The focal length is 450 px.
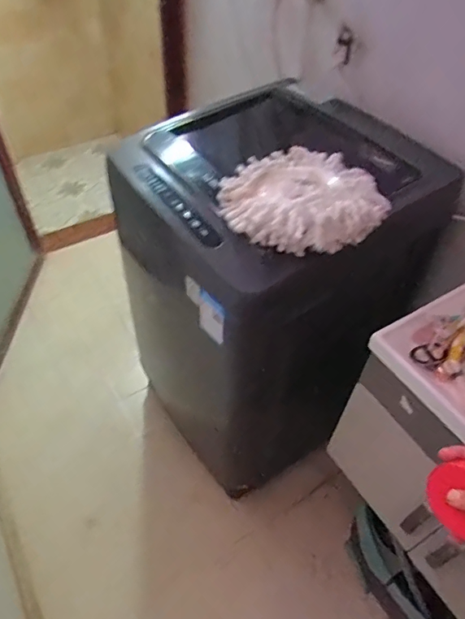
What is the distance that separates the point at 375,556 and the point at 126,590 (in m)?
0.62

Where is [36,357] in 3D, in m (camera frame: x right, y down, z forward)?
(-0.706, 0.174, 1.636)

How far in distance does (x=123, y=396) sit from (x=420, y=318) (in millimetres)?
1130

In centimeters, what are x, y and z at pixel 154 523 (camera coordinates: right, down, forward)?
(-21.5, 59.2, 125.6)

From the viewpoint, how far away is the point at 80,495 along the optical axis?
131.4 centimetres

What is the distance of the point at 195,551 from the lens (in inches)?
48.54

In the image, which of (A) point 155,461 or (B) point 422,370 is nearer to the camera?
(B) point 422,370

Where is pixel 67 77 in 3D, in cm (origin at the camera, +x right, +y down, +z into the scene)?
(-85.9, -120.6, 236.1)

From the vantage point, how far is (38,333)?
67.32 inches

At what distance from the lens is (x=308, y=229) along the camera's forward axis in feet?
2.21

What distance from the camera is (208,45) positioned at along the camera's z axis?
4.784 ft

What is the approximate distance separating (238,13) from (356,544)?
4.633 ft

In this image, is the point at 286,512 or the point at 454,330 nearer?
the point at 454,330

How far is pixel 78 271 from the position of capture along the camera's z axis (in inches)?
73.69

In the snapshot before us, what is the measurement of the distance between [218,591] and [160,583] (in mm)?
152

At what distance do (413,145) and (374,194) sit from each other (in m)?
0.20

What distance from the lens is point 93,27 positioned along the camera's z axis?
6.810 feet

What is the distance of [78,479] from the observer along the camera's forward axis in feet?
4.50

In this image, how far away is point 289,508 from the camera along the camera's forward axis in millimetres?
1248

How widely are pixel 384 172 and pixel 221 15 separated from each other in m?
0.82

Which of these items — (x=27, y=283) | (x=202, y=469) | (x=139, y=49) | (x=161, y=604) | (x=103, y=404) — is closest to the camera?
(x=161, y=604)

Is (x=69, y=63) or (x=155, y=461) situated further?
(x=69, y=63)

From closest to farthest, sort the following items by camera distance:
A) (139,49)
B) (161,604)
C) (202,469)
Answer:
(161,604) → (202,469) → (139,49)
